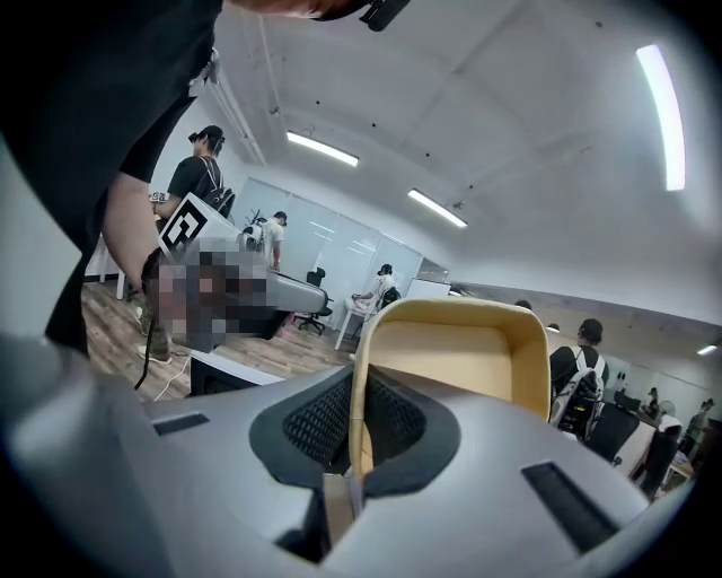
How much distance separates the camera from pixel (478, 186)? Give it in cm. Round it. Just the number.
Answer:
268
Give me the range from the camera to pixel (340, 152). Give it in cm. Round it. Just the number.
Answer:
230
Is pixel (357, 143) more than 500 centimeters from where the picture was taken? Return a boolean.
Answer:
false
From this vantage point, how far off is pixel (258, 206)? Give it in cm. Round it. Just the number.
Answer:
331
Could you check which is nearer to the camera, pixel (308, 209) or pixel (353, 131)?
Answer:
pixel (353, 131)
